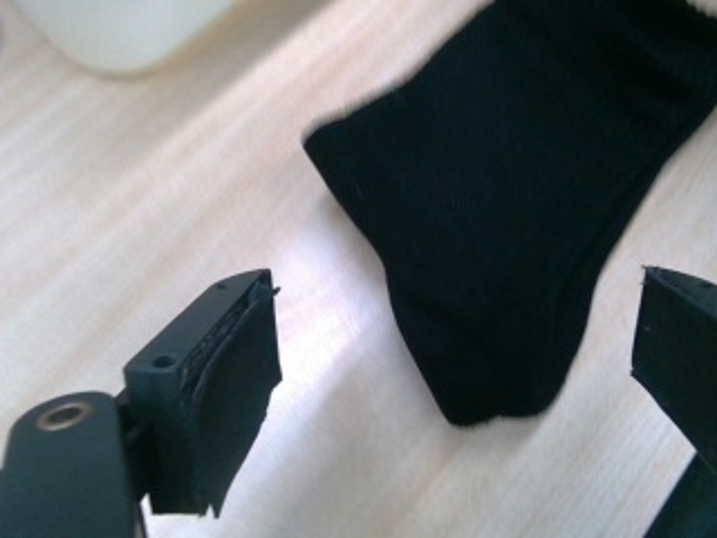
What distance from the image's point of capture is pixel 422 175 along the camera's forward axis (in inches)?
6.28

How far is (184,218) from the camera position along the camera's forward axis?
0.167m

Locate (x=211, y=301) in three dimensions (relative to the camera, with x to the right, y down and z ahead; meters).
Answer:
(-0.025, 0.006, 0.085)

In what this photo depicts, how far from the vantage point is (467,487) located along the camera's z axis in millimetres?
134

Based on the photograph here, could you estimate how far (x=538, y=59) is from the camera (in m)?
0.174

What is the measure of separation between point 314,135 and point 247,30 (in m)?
0.065

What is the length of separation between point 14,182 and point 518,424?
0.603 feet

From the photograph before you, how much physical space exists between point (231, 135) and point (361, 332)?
8.4cm

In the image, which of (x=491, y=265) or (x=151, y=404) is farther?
(x=491, y=265)

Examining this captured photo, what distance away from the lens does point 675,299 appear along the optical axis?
7.9cm

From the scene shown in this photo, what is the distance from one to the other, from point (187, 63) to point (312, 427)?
139 millimetres

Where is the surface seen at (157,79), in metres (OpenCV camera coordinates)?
(-0.073, -0.070, 0.185)

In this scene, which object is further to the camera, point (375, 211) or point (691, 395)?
point (375, 211)

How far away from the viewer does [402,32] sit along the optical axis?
18.5cm

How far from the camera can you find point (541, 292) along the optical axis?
0.481 ft

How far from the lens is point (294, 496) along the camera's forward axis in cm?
13.8

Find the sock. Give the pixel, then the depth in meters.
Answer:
[534, 191], 0.158 meters

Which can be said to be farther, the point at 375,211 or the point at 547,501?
the point at 375,211
